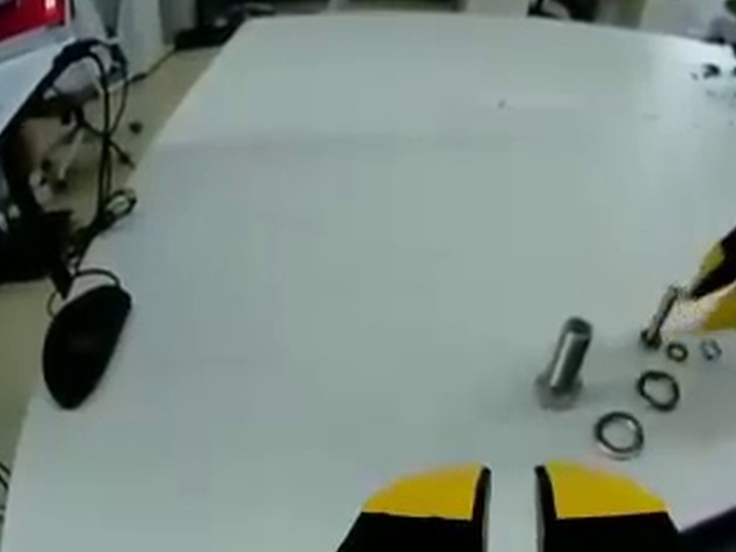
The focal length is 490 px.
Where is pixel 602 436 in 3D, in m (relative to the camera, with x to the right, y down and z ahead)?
(0.147, 0.108, 0.284)

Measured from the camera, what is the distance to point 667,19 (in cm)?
292.6

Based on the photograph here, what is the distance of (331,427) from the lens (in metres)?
0.313

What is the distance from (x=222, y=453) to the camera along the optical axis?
0.303 metres

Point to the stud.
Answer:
[564, 359]

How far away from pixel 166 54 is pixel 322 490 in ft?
13.504

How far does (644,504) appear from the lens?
77 millimetres

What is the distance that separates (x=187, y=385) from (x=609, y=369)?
0.309m

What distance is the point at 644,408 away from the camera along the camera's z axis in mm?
295

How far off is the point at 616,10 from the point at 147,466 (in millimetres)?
4063

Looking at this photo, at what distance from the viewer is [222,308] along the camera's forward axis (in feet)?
1.301

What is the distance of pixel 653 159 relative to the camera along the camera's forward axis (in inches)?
21.57

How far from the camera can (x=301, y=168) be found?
21.56 inches

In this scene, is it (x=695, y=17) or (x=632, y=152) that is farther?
(x=695, y=17)

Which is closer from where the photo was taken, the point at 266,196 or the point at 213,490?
the point at 213,490

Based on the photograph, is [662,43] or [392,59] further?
[662,43]

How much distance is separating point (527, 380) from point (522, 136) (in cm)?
37.6

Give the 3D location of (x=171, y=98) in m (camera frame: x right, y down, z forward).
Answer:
(-1.303, -1.057, 2.820)
